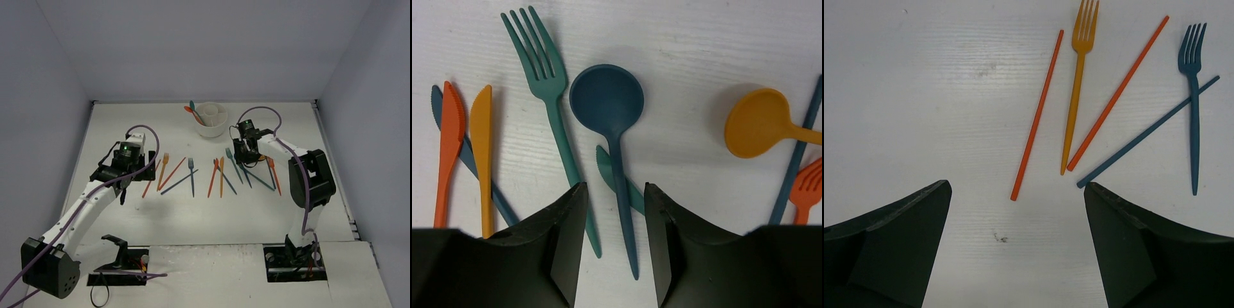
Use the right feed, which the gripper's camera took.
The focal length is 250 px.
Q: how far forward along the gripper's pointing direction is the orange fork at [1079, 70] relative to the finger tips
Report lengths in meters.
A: Roughly 0.153 m.
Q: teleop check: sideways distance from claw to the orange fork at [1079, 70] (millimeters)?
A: Best guess: 59 mm right.
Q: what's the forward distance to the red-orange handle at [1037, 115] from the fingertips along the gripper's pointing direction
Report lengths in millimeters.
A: Roughly 123 mm ahead of the tips.
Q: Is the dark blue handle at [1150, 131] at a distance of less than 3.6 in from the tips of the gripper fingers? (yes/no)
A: no
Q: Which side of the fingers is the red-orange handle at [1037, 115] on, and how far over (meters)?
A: Should be 0.017 m right.
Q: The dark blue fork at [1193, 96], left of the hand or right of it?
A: It's right for the dark blue fork at [1193, 96].
